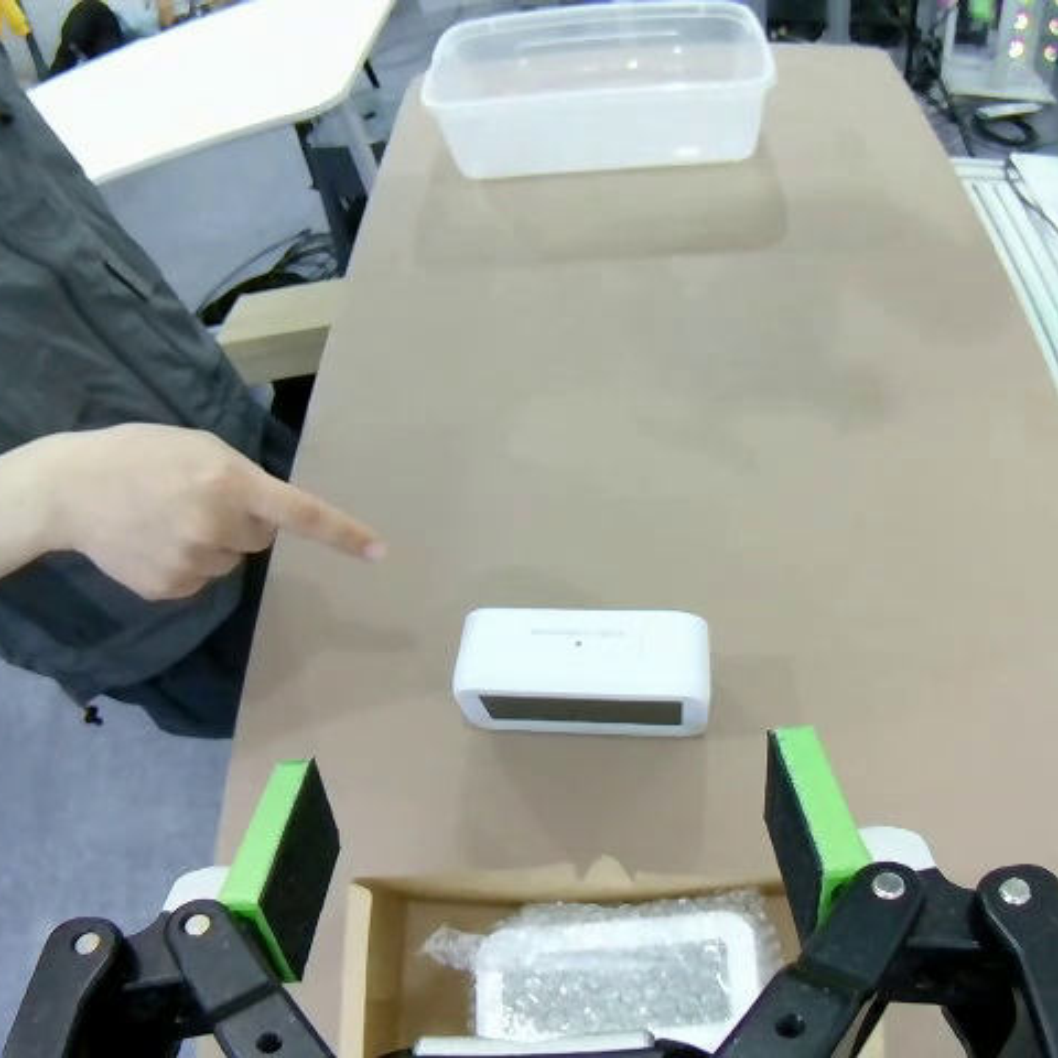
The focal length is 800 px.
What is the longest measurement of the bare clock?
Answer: about 13.2 cm
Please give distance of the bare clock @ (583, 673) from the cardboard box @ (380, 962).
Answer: about 17.8 cm
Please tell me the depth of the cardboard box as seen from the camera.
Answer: about 34.7 cm
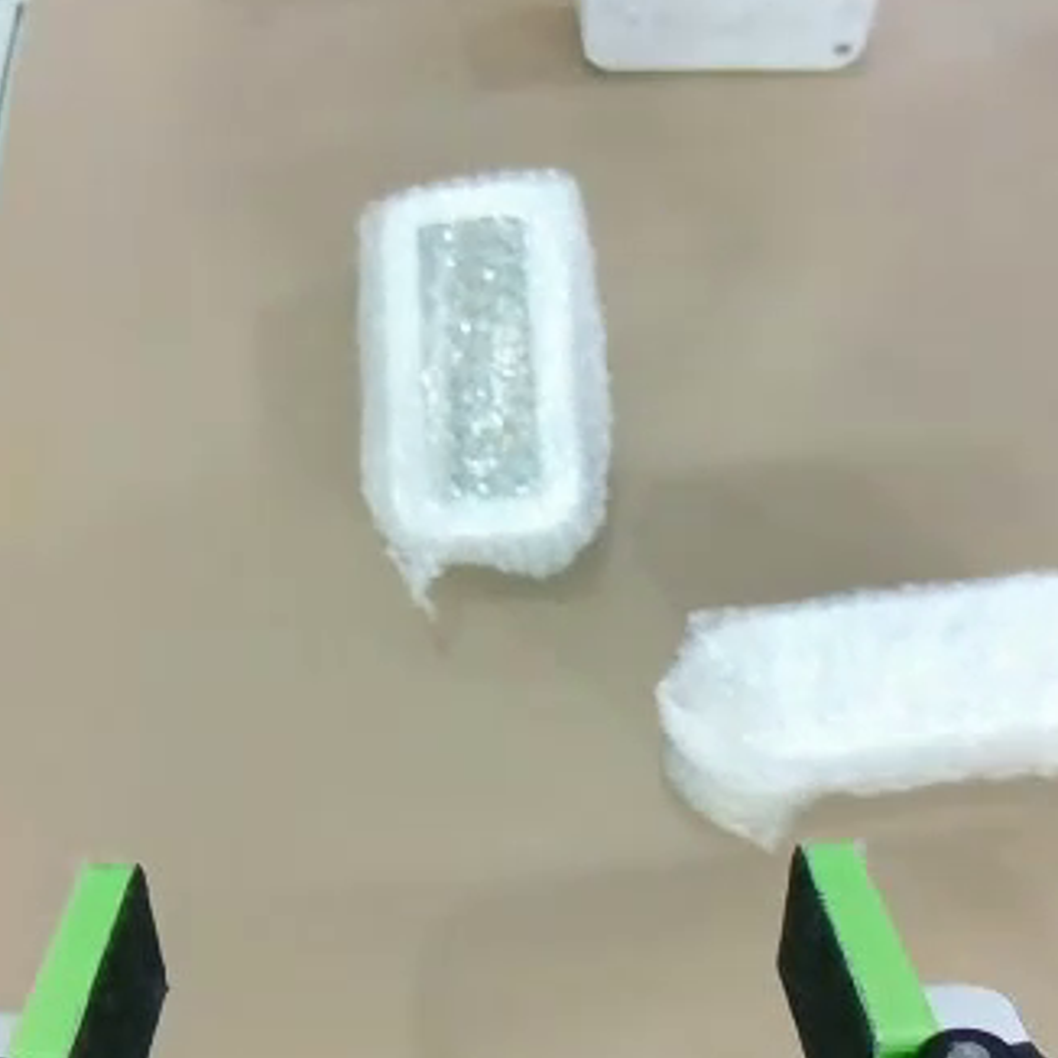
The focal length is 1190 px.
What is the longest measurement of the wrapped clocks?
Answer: about 14.7 cm
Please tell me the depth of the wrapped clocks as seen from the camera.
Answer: about 42.2 cm
